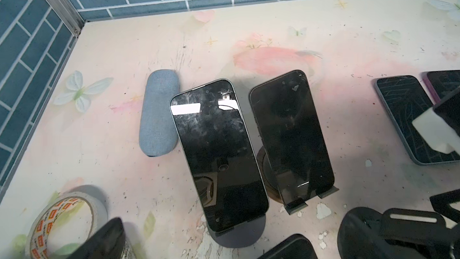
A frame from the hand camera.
* **the dark-based phone stand @ [244, 234] vs the tape roll @ [36, 248] closer to fingers:** The dark-based phone stand
* **sideways alignment to the dark phone @ [207, 116]:** 2.2 cm to the left
* **remaining stroke from the gripper tips to the dark phone @ [207, 116]:** 14.0 cm
